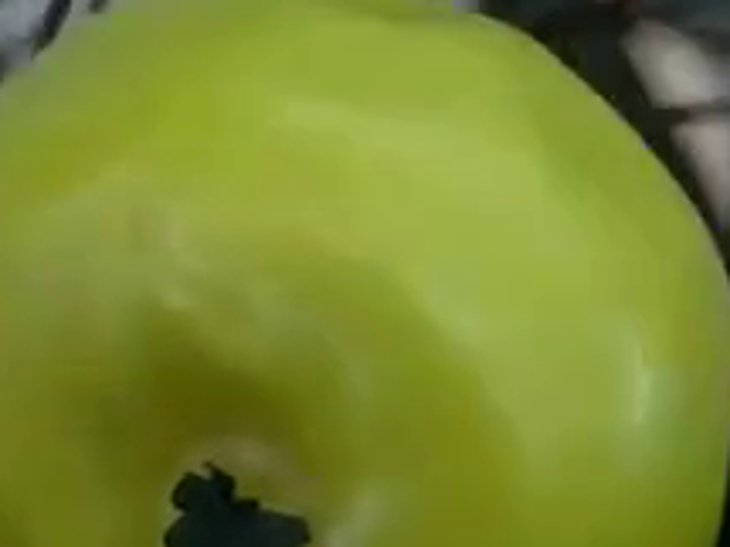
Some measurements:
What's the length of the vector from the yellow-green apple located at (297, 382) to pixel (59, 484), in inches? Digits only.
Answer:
0.8
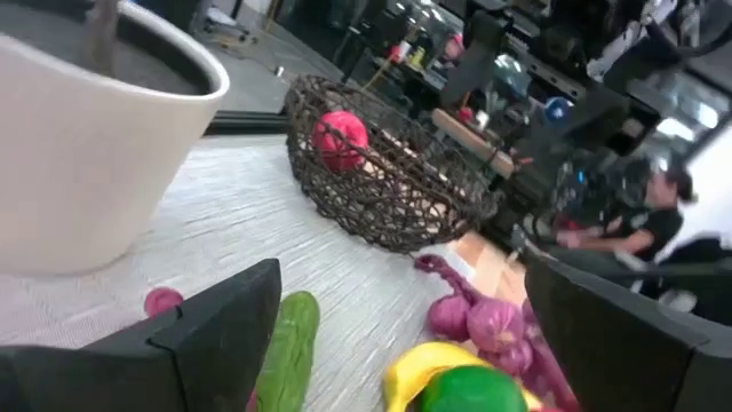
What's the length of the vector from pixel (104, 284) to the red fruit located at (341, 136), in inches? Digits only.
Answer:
8.9
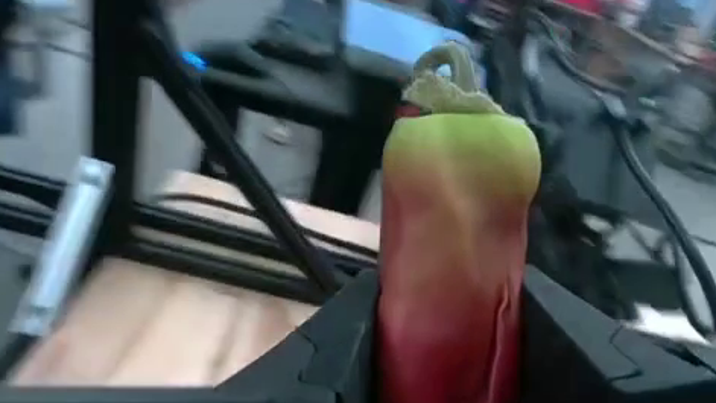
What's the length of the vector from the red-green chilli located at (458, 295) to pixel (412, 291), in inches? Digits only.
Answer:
0.3
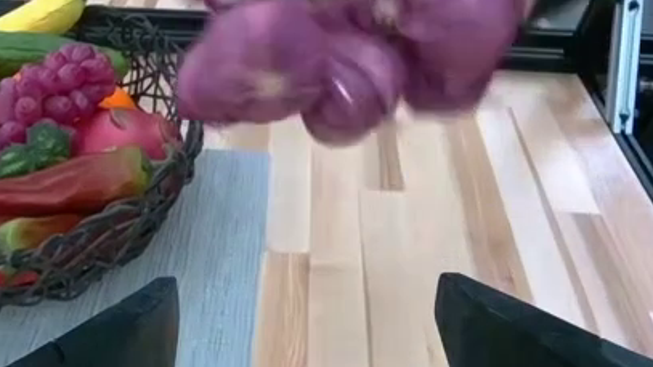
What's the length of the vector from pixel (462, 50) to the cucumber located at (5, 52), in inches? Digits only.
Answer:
13.3
